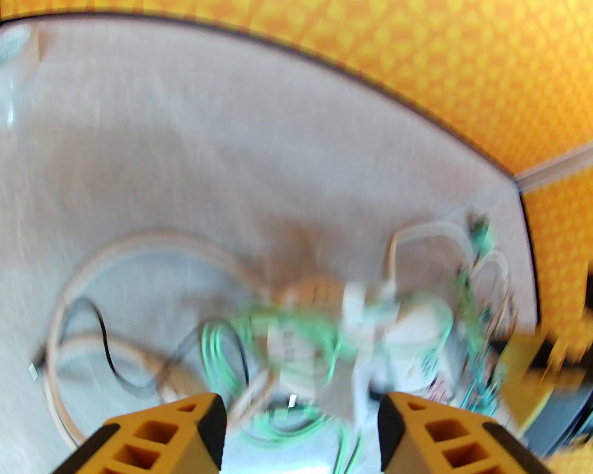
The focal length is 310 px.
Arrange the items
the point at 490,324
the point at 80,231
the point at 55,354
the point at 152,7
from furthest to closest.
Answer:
1. the point at 490,324
2. the point at 152,7
3. the point at 80,231
4. the point at 55,354

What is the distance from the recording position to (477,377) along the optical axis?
1.071 ft

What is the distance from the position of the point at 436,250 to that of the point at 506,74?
1.095 feet

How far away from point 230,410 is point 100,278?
0.472 ft

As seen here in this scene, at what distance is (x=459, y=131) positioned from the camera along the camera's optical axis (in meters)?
0.511

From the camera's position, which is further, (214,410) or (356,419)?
(356,419)

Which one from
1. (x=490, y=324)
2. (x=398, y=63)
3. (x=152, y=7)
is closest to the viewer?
(x=152, y=7)

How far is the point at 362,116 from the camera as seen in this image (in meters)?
0.375

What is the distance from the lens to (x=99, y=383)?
177 millimetres

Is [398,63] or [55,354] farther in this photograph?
[398,63]

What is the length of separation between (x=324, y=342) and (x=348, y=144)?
24.4 cm

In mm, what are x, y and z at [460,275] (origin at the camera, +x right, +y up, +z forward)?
(235, -39, 389)

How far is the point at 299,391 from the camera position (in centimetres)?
21.5

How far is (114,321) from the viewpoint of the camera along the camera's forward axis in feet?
0.642

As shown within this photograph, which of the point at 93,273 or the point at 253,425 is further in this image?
the point at 253,425

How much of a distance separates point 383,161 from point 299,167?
5.03 inches

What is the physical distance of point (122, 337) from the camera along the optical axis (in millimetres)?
195

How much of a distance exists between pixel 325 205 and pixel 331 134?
93mm

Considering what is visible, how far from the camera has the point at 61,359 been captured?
0.546 feet

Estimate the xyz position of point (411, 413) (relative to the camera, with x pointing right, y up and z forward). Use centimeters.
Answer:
(3.2, -4.5, 7.1)

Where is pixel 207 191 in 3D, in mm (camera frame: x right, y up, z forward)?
(-73, 48, 254)

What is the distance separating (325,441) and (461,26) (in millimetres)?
528

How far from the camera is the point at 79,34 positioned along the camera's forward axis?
0.708 ft
